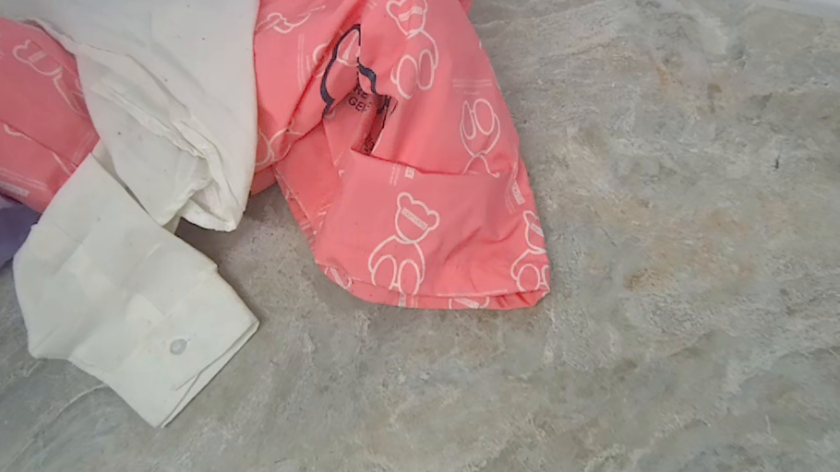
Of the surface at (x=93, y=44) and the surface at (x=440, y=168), the surface at (x=93, y=44) is higher.
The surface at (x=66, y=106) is 8.2 cm above the tabletop.
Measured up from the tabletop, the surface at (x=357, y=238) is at 5.2 cm.
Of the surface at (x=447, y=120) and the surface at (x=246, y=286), the surface at (x=447, y=120) is higher.
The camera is 40.3 cm above the tabletop.
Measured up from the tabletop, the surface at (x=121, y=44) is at 10.3 cm.
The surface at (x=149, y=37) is 9.8 cm above the tabletop.
